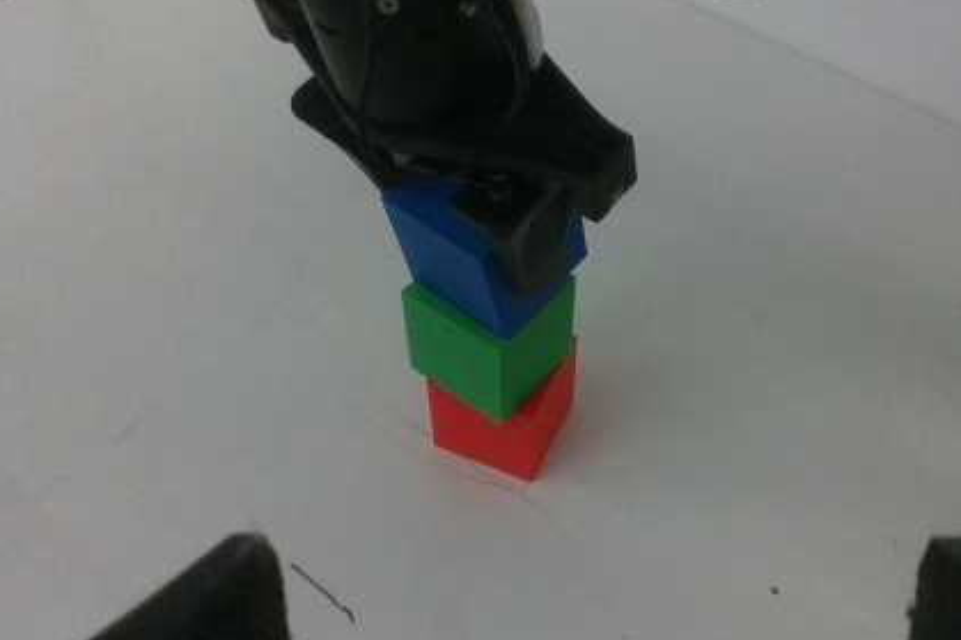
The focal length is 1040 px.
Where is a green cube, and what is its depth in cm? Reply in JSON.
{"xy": [489, 370], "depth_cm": 41.1}
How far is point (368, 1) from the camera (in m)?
0.259
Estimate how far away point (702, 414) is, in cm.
49.7
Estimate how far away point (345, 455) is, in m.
0.477
